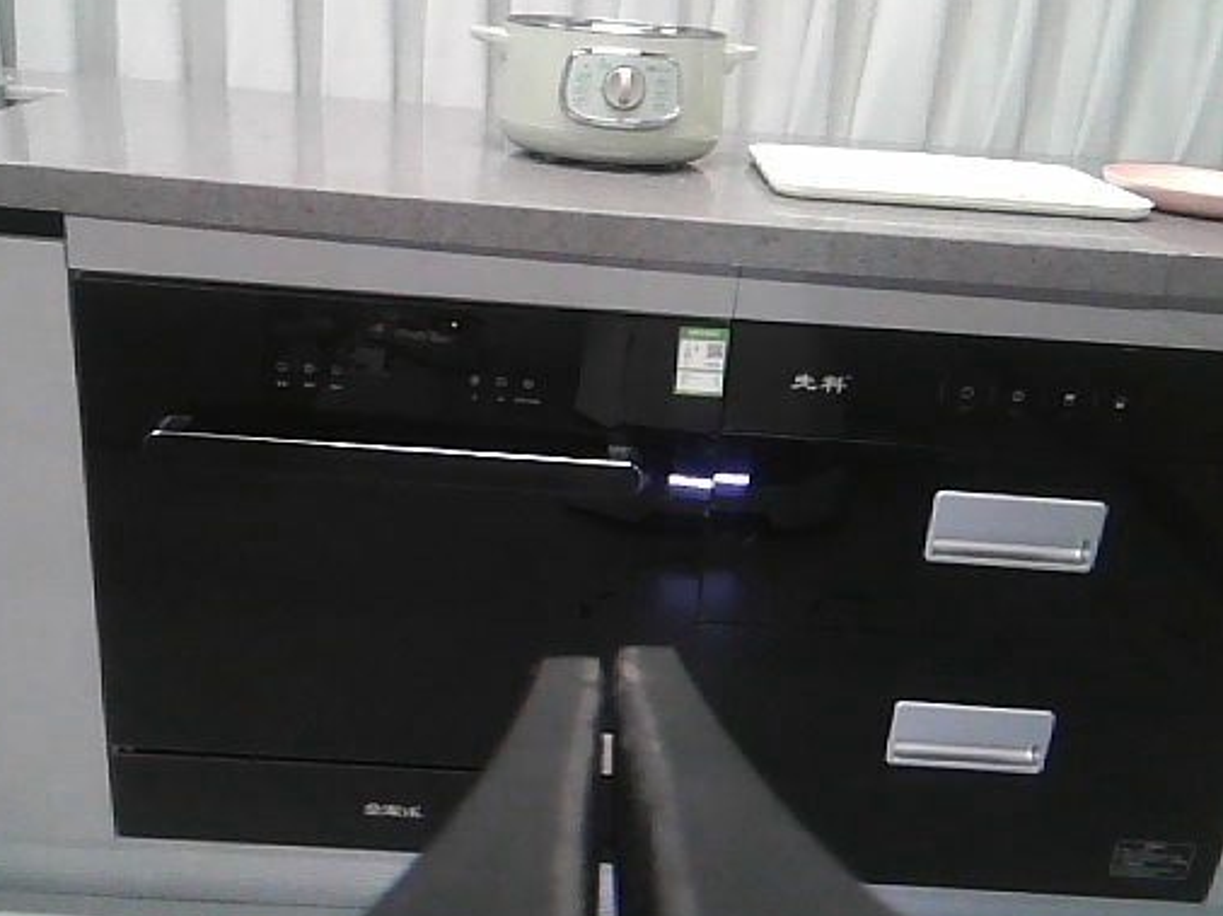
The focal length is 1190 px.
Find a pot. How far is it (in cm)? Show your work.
Position in the image: (590, 90)
Opposite edges: (497, 83), (721, 99)
Apparent size = √((721 − 497)² + (99 − 83)²) = 225 px
True size ≈ 23.0 cm
Depth = focal length × true size ÷ apparent size = 1190 × 23.0 ÷ 225 = 121.6 cm
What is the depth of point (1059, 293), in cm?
104.5
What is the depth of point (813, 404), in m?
1.08
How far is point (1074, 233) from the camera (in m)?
1.07
